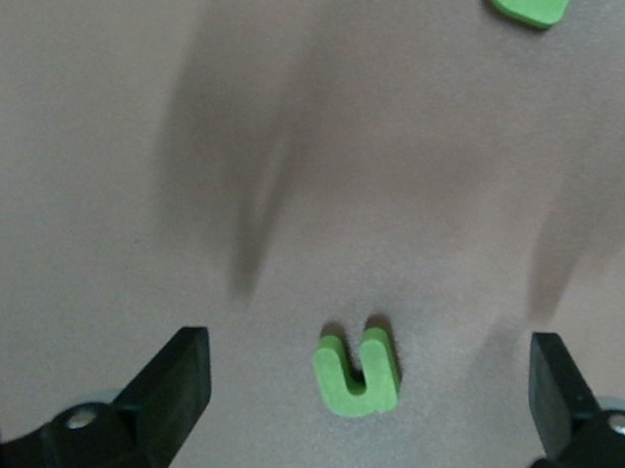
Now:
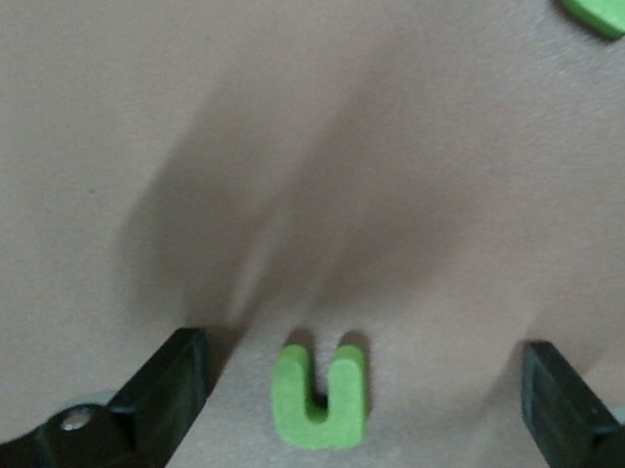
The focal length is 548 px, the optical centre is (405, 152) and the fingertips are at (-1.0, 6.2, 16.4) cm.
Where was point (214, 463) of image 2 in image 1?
[284, 441]
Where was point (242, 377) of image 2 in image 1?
[291, 368]
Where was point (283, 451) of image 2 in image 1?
[337, 422]
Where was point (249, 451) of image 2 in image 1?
[310, 427]
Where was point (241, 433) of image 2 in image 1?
[301, 413]
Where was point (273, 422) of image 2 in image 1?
[324, 400]
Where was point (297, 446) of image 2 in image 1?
[347, 416]
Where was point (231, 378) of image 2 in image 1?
[282, 370]
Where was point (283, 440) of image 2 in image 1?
[335, 413]
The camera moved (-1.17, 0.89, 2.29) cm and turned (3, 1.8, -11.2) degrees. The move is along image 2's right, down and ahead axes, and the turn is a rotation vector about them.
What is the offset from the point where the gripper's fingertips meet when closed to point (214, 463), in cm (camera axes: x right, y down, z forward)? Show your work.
Same point in image 1: (284, 441)
Lens distortion: small
Corrected for the turn = (284, 441) rotated by (-3, -1.8, 11.2) degrees = (203, 449)
Shift in y = 449 - 463 = -14 px
Pixels from centre = 449 - 152 = 297 px
Depth = (focal length * move down - pixels from centre * move ahead) / shift = (548 * 0.89 - 297 * 2.29) / (-14) = (487.72 - 680.13) / (-14) = -192.41 / (-14) = 13.7 cm
Right of the camera = (x - centre x) * depth / focal length = (214 - 405) * 13.7 / 548 = -4.8 cm
Down from the camera = (y - centre y) * depth / focal length = (463 - 152) * 13.7 / 548 = 7.8 cm
From the fingertips = (right, down, depth) - fingertips = (-4.8, 7.8, 13.7) - (-1.0, 6.2, 16.4) = (-3.8, 1.6, -2.7) cm
Between the fingers? maybe
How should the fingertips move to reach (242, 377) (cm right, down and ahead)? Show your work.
Same point in image 1: (291, 368)
Lens distortion: small
Corrected for the turn = (291, 368) rotated by (-3, -1.8, 11.2) degrees = (226, 375)
Shift in x = 226 - 242 = -16 px
Pixels from centre = 226 - 405 = -179 px
Depth = (focal length * move right - pixels from centre * move ahead) / shift = (548 * (-1.17) - (-179) * 2.29) / (-16) = (-641.16 - (-409.91)) / (-16) = -231.25 / (-16) = 14.5 cm
Right of the camera = (x - centre x) * depth / focal length = (242 - 405) * 14.5 / 548 = -4.3 cm
Down from the camera = (y - centre y) * depth / focal length = (377 - 152) * 14.5 / 548 = 6.0 cm
From the fingertips = (right, down, depth) - fingertips = (-4.3, 6.0, 14.5) - (-1.0, 6.2, 16.4) = (-3.3, -0.2, -1.9) cm
Between the fingers? maybe
